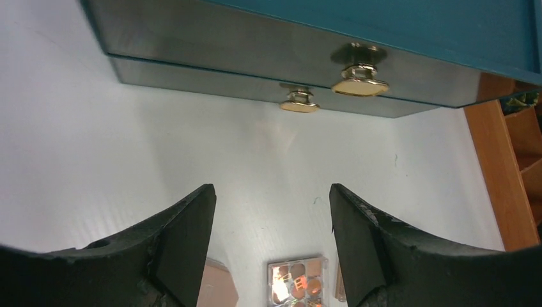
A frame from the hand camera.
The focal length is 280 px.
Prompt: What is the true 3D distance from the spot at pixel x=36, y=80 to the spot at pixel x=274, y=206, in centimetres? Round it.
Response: They're about 24 centimeters apart.

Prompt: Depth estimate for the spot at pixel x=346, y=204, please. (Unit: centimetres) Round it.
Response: Roughly 11 centimeters from the viewpoint.

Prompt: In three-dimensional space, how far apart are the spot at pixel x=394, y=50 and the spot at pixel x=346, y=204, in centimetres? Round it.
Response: ~11 centimeters

